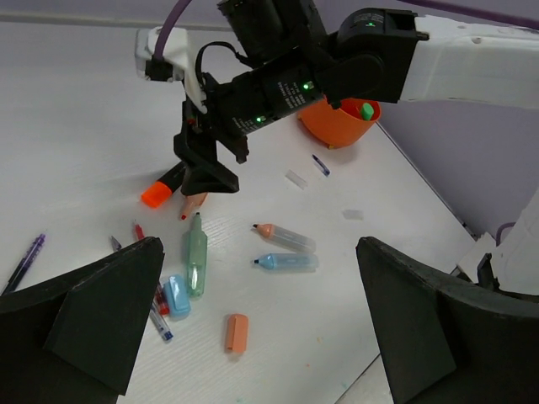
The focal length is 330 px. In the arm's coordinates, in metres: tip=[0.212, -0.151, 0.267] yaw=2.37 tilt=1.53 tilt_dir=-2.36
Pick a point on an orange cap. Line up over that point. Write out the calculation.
Orange cap: at (154, 197)
Going straight down, the gripper lands at: (160, 358)
Gap right in the picture ≈ -0.045 m
Gap up in the picture ≈ 0.184 m
Picture right, in the arm's axes = (cos(yaw), sin(yaw)) = (cos(2.37), sin(2.37)) = (-0.717, 0.697)
Picture up, in the arm's axes = (-sin(yaw), cos(yaw)) = (-0.697, -0.717)
Move = gap right × picture right + gap up × picture up = -0.045 × (-0.717, 0.697) + 0.184 × (-0.697, -0.717) = (-0.096, -0.163) m
Target = tip + move = (0.212, -0.151) + (-0.096, -0.163) = (0.116, -0.314) m
Distance to move = √((-0.096)² + (-0.163)²) = 0.189 m
Lined up already (within 0.02 m)? 0.189 ≥ 0.02, so no
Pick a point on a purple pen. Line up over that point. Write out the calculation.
Purple pen: at (25, 264)
Going straight down, the gripper lands at: (160, 358)
Gap right in the picture ≈ -0.147 m
Gap up in the picture ≈ 0.072 m
Picture right, in the arm's axes = (cos(yaw), sin(yaw)) = (cos(2.37), sin(2.37)) = (-0.717, 0.697)
Picture up, in the arm's axes = (-sin(yaw), cos(yaw)) = (-0.697, -0.717)
Move = gap right × picture right + gap up × picture up = -0.147 × (-0.717, 0.697) + 0.072 × (-0.697, -0.717) = (0.055, -0.154) m
Target = tip + move = (0.212, -0.151) + (0.055, -0.154) = (0.267, -0.305) m
Distance to move = √(0.055² + (-0.154)²) = 0.164 m
Lined up already (within 0.02 m)? 0.164 ≥ 0.02, so no
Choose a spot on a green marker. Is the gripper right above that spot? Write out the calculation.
Green marker: at (197, 236)
Going straight down, the gripper lands at: (160, 358)
Gap right in the picture ≈ 0.017 m
Gap up in the picture ≈ 0.143 m
Picture right, in the arm's axes = (cos(yaw), sin(yaw)) = (cos(2.37), sin(2.37)) = (-0.717, 0.697)
Picture up, in the arm's axes = (-sin(yaw), cos(yaw)) = (-0.697, -0.717)
Move = gap right × picture right + gap up × picture up = 0.017 × (-0.717, 0.697) + 0.143 × (-0.697, -0.717) = (-0.112, -0.091) m
Target = tip + move = (0.212, -0.151) + (-0.112, -0.091) = (0.100, -0.242) m
Distance to move = √((-0.112)² + (-0.091)²) = 0.144 m
Lined up (within 0.02 m)? 0.144 ≥ 0.02, so no
